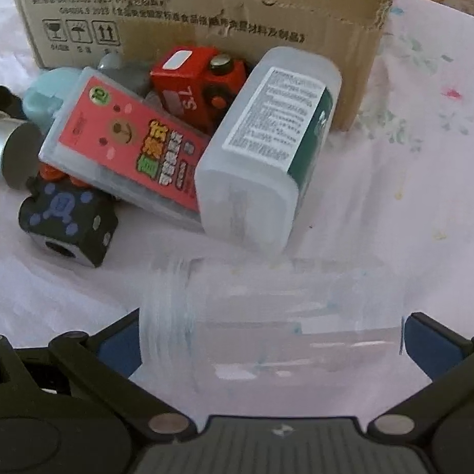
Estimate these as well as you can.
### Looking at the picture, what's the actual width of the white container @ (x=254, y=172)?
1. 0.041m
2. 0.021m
1

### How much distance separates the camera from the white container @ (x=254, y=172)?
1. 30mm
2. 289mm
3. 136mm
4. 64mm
3

